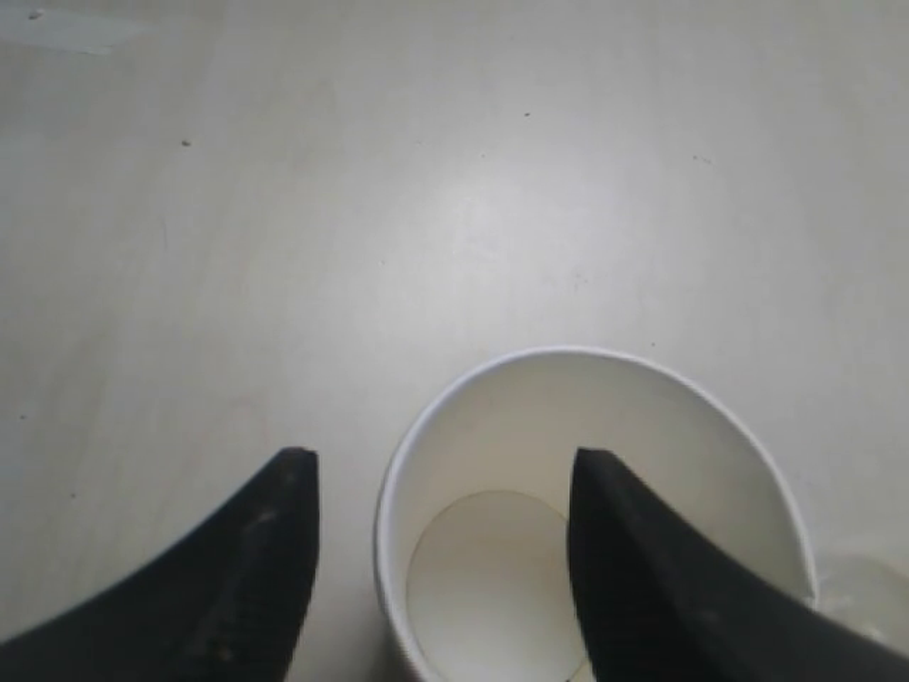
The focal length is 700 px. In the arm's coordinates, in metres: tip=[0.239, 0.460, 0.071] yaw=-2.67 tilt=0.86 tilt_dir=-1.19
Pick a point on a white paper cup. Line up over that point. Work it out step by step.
White paper cup: pixel (490, 569)
Going straight down, the gripper lands at: (413, 567)
Offset right in the picture ≈ 0.021 m
Offset up in the picture ≈ 0.001 m
Picture right, in the arm's axes = (cos(yaw), sin(yaw)) = (cos(-2.67), sin(-2.67)) = (-0.891, -0.454)
Picture up, in the arm's axes = (-sin(yaw), cos(yaw)) = (0.454, -0.891)
Move = offset right × picture right + offset up × picture up = 0.021 × (-0.891, -0.454) + 0.001 × (0.454, -0.891) = (-0.018, -0.010) m
Target = tip + move = (0.239, 0.460) + (-0.018, -0.010) = (0.221, 0.450) m
Distance to move = √((-0.018)² + (-0.010)²) = 0.021 m
Already lined up (within 0.02 m)? 0.021 ≥ 0.02, so no
